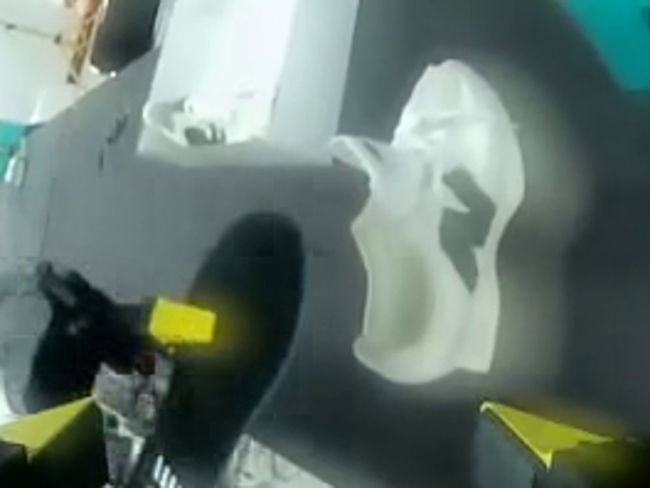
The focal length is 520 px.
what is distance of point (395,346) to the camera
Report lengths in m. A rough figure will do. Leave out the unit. 0.40
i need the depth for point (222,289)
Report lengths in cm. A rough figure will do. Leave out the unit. 34
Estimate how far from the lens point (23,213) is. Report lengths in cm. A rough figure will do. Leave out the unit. 211
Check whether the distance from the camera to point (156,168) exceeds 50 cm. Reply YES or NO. YES
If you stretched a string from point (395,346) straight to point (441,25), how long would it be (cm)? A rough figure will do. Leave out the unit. 34
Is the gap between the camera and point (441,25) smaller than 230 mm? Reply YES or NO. NO
